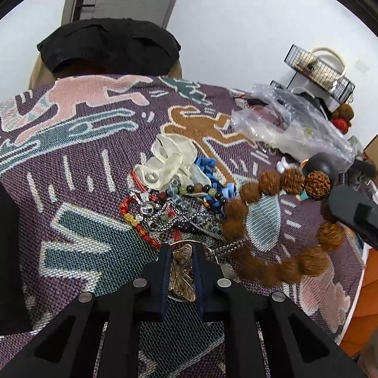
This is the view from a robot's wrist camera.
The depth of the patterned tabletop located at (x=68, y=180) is 15.3 centimeters.
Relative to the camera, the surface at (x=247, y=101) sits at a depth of 45.0 centimeters.
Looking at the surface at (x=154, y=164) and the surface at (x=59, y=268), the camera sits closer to the surface at (x=59, y=268).
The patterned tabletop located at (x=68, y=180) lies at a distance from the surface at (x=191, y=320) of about 17.4 centimeters.
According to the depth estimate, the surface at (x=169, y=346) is 9.5 centimeters from the camera.
